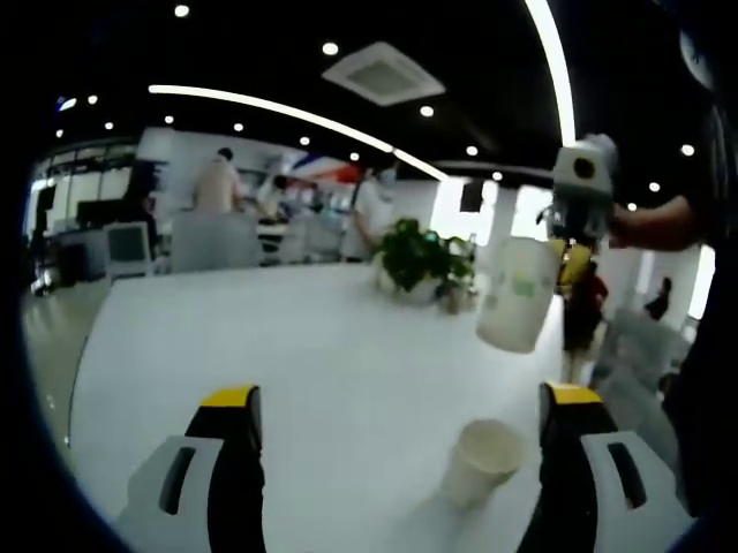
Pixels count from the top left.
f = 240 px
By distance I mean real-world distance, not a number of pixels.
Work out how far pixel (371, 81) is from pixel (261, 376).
8.7ft
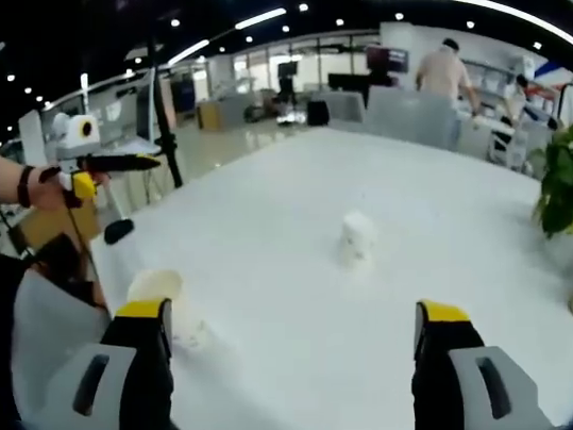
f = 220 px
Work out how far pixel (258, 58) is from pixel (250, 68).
1.3ft
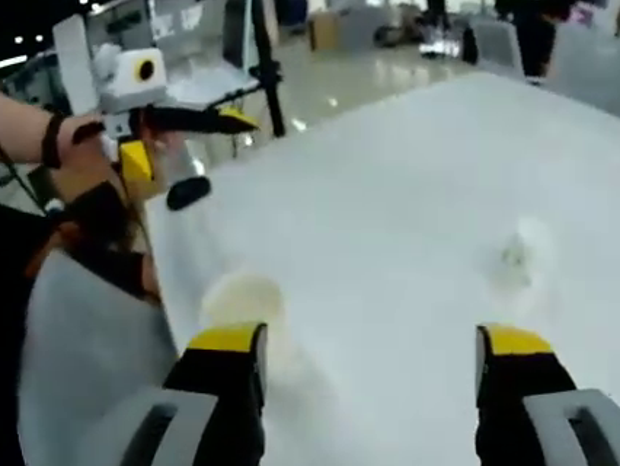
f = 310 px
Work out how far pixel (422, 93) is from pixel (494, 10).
15.7ft
